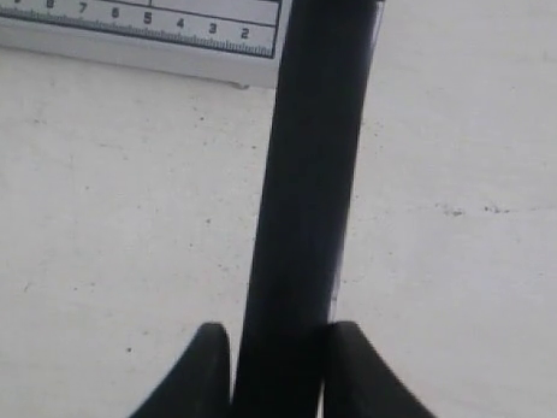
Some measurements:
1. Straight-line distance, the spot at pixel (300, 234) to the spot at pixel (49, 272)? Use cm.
14.9 cm.
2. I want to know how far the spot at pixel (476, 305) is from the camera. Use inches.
8.8 in.
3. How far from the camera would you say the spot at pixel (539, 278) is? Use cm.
22.3 cm.
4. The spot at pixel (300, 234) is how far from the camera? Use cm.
10.3 cm.
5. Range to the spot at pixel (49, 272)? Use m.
0.221 m.
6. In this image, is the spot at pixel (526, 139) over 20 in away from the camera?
No.
